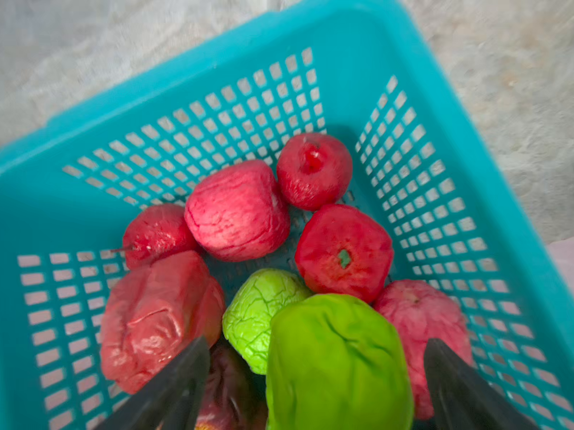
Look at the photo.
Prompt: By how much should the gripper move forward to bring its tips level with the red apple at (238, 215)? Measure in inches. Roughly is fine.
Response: Approx. 3 inches

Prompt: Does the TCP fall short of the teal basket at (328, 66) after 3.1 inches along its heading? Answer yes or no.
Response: Yes

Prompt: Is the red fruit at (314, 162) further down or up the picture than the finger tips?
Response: Up

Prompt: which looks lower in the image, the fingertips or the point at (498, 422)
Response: The point at (498, 422)

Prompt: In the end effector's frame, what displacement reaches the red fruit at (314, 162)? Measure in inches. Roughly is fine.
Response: Left: 0 inches / up: 2 inches / forward: 4 inches

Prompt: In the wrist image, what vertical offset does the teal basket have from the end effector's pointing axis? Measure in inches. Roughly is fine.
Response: Up: 4 inches

